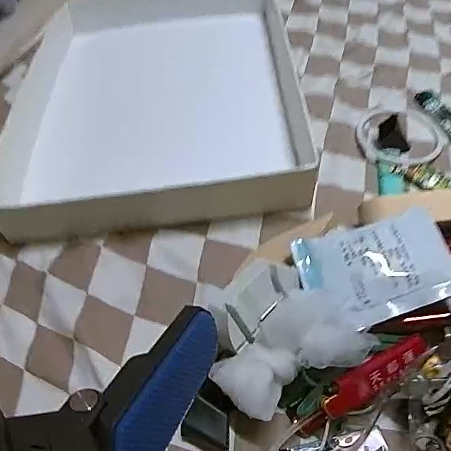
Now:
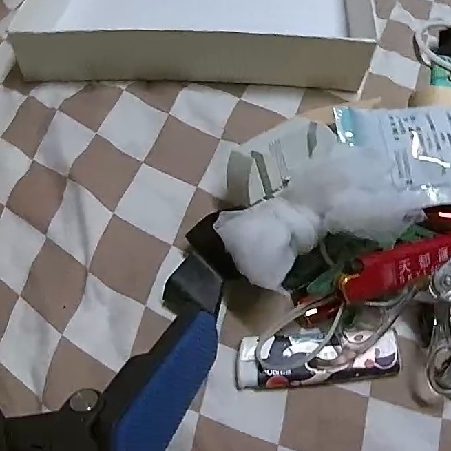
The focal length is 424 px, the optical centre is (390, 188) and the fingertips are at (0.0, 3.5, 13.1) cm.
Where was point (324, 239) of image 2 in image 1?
[302, 369]
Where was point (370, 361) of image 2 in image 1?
out of view
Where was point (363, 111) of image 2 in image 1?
[315, 241]
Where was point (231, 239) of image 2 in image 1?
[226, 384]
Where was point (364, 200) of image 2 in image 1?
[328, 337]
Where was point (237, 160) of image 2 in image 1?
[216, 313]
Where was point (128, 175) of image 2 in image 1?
[125, 330]
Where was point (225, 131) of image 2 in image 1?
[200, 274]
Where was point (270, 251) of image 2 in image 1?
[260, 389]
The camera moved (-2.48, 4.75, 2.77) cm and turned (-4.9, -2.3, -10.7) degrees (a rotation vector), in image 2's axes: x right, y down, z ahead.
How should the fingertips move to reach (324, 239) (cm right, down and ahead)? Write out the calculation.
Same point in image 1: (302, 369)
Lens distortion: too large to triangulate
Estimated depth ≈ 21.4 cm
Right of the camera = (x − centre x) × depth ÷ focal length = (324 − 390) × 21.4 ÷ 424 = -3.3 cm
Down from the camera = (y − centre y) × depth ÷ focal length = (239 − 188) × 21.4 ÷ 424 = 2.6 cm
From the fingertips = (right, down, depth) − fingertips = (-3.3, 2.6, 21.4) − (0.0, 3.5, 13.1) = (-3.3, -0.9, 8.3) cm
Between the fingers? no
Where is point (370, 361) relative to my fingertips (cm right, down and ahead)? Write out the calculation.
Same point in image 1: out of view, so can't triangulate
Estimated depth ≈ 19.5 cm
Right of the camera ≈ -1.0 cm
Down from the camera ≈ 8.4 cm
From the fingertips = (right, down, depth) − fingertips = (-1.0, 8.4, 19.5) − (0.0, 3.5, 13.1) = (-1.0, 4.9, 6.4) cm
Between the fingers? no
